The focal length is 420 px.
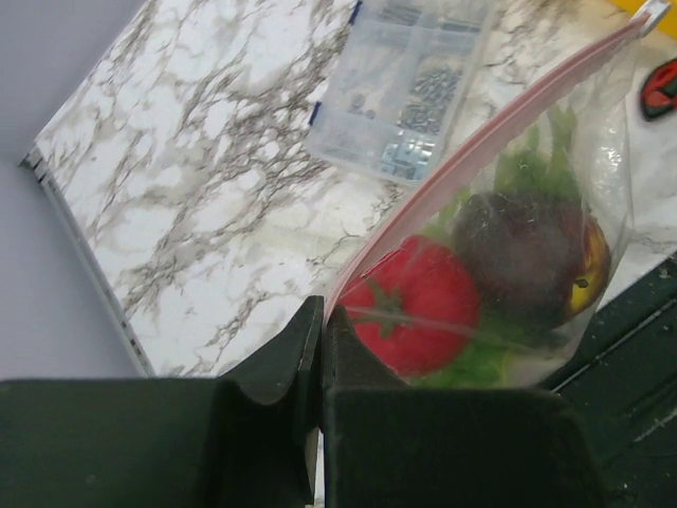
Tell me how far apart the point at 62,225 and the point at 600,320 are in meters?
0.734

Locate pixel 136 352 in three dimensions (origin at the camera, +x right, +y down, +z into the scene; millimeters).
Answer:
(-272, 125, 547)

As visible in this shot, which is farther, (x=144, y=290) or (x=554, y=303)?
(x=144, y=290)

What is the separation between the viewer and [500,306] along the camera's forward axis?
21.4 cm

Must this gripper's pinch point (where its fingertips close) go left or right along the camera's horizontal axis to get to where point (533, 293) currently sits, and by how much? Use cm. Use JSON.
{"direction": "right", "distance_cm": 10.8}

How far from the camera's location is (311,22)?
1.657 ft

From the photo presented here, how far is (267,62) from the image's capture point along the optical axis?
52.1 cm

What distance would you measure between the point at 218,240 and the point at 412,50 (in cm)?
31.2

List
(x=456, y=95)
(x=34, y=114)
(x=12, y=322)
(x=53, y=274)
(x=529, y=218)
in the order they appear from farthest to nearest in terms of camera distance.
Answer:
(x=34, y=114)
(x=53, y=274)
(x=12, y=322)
(x=456, y=95)
(x=529, y=218)

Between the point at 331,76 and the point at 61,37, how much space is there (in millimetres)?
426

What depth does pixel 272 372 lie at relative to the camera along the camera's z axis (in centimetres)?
8.2

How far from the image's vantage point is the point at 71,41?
608mm

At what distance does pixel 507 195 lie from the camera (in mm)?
205

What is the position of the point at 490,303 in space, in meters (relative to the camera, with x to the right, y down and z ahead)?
(0.076, 0.023, 0.211)

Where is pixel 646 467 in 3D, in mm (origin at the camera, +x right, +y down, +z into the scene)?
(246, 167, 330)

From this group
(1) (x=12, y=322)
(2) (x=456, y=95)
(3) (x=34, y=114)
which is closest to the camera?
(2) (x=456, y=95)

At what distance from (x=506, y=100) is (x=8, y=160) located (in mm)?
764

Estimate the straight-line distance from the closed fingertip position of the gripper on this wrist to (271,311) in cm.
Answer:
33.3

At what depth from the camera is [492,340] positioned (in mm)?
218

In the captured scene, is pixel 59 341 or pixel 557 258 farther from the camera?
pixel 59 341

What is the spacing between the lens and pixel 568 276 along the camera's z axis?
0.726ft

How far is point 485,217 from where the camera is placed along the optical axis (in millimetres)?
204

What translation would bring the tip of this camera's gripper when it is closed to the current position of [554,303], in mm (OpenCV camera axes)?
(122, 5, 74)

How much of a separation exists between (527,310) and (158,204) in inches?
19.30

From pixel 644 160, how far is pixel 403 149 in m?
0.215

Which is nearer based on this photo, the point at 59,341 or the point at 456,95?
the point at 456,95

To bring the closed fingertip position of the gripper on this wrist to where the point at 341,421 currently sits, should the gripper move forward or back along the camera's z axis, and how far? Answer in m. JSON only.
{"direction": "back", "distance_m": 0.118}
